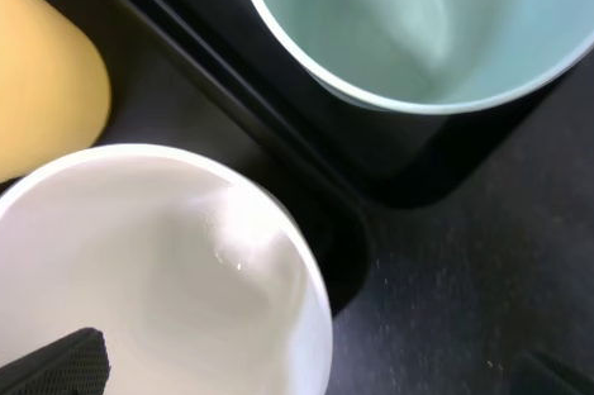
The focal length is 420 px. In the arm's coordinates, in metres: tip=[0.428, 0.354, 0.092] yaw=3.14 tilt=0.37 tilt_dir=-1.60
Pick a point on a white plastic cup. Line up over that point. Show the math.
White plastic cup: pixel (132, 276)
Spot straight below the gripper: (308, 281)
Gap right in the image ≈ -0.060 m
Gap up in the image ≈ 0.007 m
Image right, in the arm's axes = (cos(yaw), sin(yaw)) = (cos(3.14), sin(3.14)) = (-1.000, 0.002)
Image up, in the arm's axes = (-sin(yaw), cos(yaw)) = (-0.002, -1.000)
Move = gap right × image right + gap up × image up = -0.060 × (-1.000, 0.002) + 0.007 × (-0.002, -1.000) = (0.060, -0.007) m
New position = tip + move = (0.428, 0.354) + (0.060, -0.007) = (0.488, 0.347) m
Length of the move = √(0.060² + (-0.007)²) = 0.060 m
Already lined up (within 0.02 m)? 0.060 ≥ 0.02, so no
